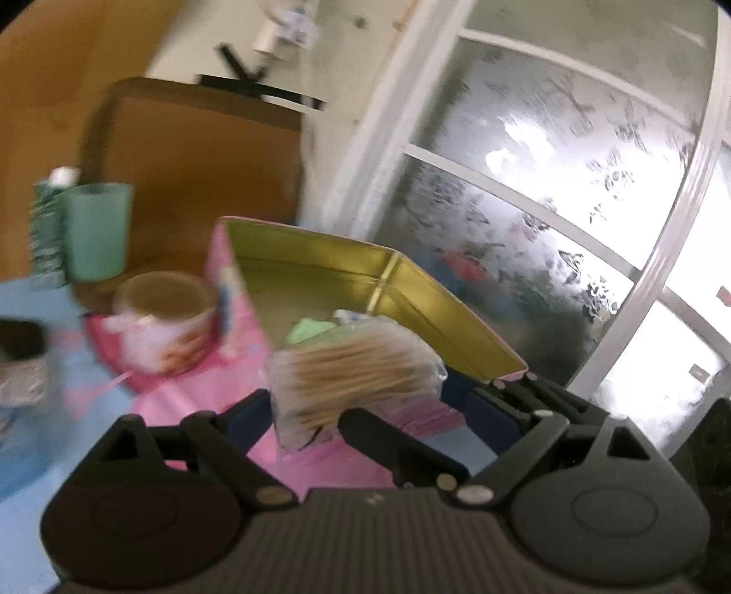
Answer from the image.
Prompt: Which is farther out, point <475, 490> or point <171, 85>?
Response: Point <171, 85>

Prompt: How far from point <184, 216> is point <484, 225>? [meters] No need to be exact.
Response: 0.46 metres

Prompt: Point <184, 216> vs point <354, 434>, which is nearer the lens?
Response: Point <354, 434>

